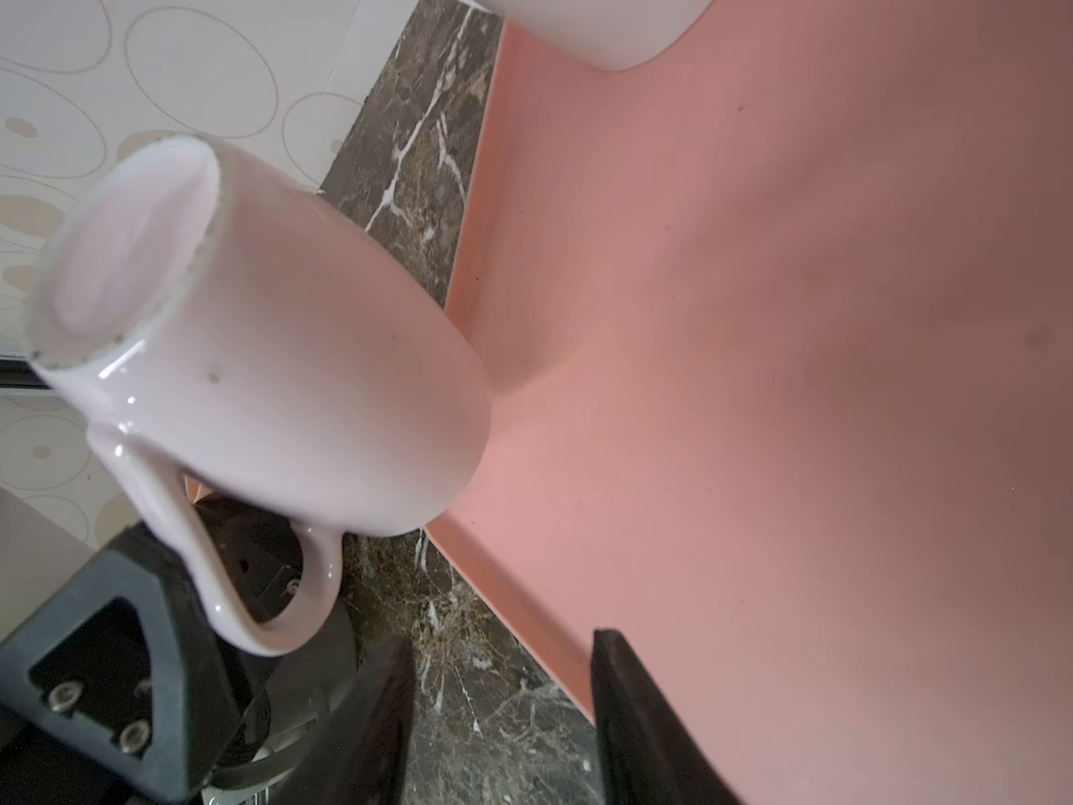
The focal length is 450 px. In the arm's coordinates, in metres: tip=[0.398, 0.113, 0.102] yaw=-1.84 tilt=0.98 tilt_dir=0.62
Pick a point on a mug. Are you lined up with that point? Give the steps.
Mug: pixel (255, 359)
Spot straight below the gripper: (692, 574)
Gap right in the picture: about -0.030 m
Gap up in the picture: about 0.058 m
Picture right, in the arm's axes = (cos(yaw), sin(yaw)) = (cos(-1.84), sin(-1.84)) = (-0.266, -0.964)
Picture up, in the arm's axes = (-sin(yaw), cos(yaw)) = (0.964, -0.266)
Move = gap right * picture right + gap up * picture up = -0.030 * (-0.266, -0.964) + 0.058 * (0.964, -0.266) = (0.064, 0.013) m
New position = tip + move = (0.398, 0.113) + (0.064, 0.013) = (0.462, 0.126) m
Length of the move = sqrt(0.064^2 + 0.013^2) = 0.065 m
Lined up (within 0.02 m)? 0.065 >= 0.02, so no
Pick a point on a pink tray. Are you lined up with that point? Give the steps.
Pink tray: pixel (801, 286)
Spot straight below the gripper: (692, 574)
Gap right in the picture: about 0.036 m
Gap up in the picture: about 0.083 m
Picture right, in the arm's axes = (cos(yaw), sin(yaw)) = (cos(-1.84), sin(-1.84)) = (-0.266, -0.964)
Picture up, in the arm's axes = (-sin(yaw), cos(yaw)) = (0.964, -0.266)
Move = gap right * picture right + gap up * picture up = 0.036 * (-0.266, -0.964) + 0.083 * (0.964, -0.266) = (0.070, -0.057) m
New position = tip + move = (0.398, 0.113) + (0.070, -0.057) = (0.468, 0.056) m
Length of the move = sqrt(0.070^2 + (-0.057)^2) = 0.090 m
Lined up (within 0.02 m)? 0.090 >= 0.02, so no
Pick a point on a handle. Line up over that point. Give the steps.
Handle: pixel (148, 473)
Spot straight below the gripper: (692, 574)
Gap right in the picture: about -0.048 m
Gap up in the picture: about 0.035 m
Picture right, in the arm's axes = (cos(yaw), sin(yaw)) = (cos(-1.84), sin(-1.84)) = (-0.266, -0.964)
Picture up, in the arm's axes = (-sin(yaw), cos(yaw)) = (0.964, -0.266)
Move = gap right * picture right + gap up * picture up = -0.048 * (-0.266, -0.964) + 0.035 * (0.964, -0.266) = (0.047, 0.037) m
New position = tip + move = (0.398, 0.113) + (0.047, 0.037) = (0.445, 0.150) m
Length of the move = sqrt(0.047^2 + 0.037^2) = 0.060 m
Already lined up (within 0.02 m)? 0.060 >= 0.02, so no
